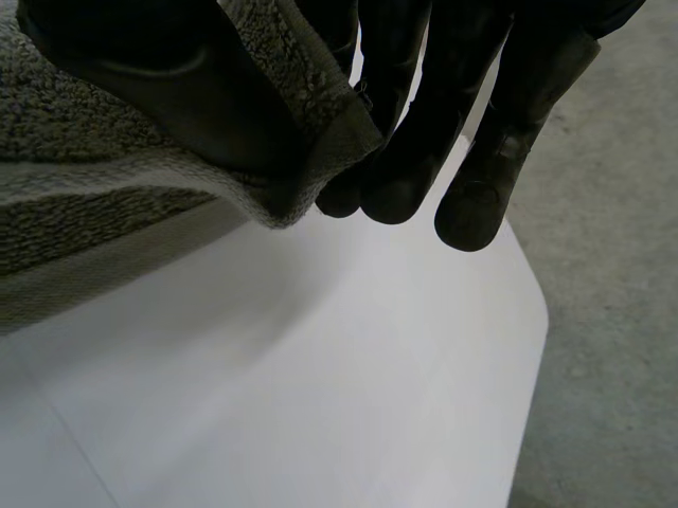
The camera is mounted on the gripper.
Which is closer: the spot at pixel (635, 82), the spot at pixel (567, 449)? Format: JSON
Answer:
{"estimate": "spot at pixel (635, 82)"}
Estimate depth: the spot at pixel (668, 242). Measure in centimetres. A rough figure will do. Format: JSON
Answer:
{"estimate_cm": 49}
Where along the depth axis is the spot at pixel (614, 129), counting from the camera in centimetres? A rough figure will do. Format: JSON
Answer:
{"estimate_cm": 48}
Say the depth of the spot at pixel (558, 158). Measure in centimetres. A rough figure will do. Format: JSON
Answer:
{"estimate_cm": 52}
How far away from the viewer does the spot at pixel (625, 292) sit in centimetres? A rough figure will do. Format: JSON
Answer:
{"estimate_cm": 53}
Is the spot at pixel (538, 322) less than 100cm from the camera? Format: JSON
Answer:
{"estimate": true}
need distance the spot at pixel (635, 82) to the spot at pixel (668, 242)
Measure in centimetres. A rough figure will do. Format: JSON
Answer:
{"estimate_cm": 19}
